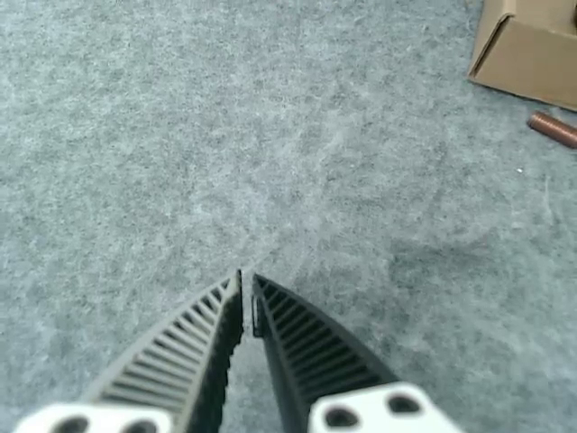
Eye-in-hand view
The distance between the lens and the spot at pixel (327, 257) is 6.5 in.
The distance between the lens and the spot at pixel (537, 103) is 7.6 in.
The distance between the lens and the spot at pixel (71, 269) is 6.8 in.
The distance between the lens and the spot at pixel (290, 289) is 6.5 in.
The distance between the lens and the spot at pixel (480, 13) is 8.5 in.
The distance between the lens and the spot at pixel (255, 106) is 7.6 in.
